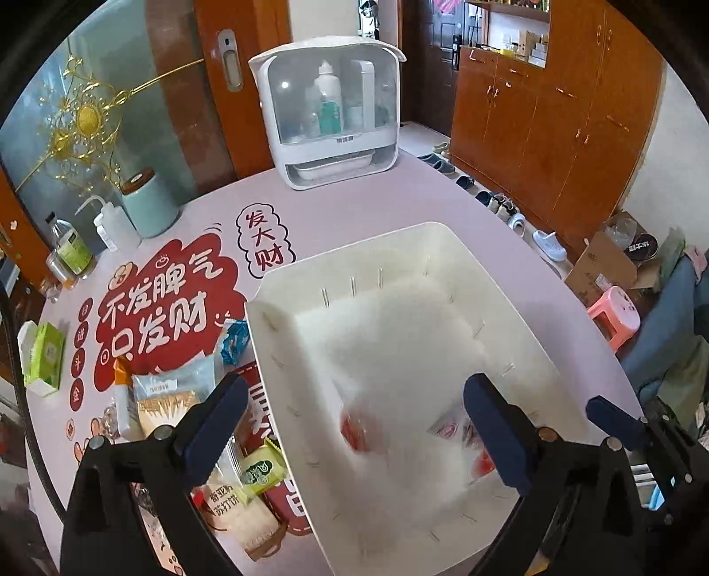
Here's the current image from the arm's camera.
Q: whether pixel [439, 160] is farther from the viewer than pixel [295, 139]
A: Yes.
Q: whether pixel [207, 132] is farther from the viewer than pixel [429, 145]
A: No.
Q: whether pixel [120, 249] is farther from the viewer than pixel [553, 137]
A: No.
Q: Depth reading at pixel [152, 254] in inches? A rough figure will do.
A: 18in.
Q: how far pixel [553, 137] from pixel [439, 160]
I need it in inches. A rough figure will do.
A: 40in.
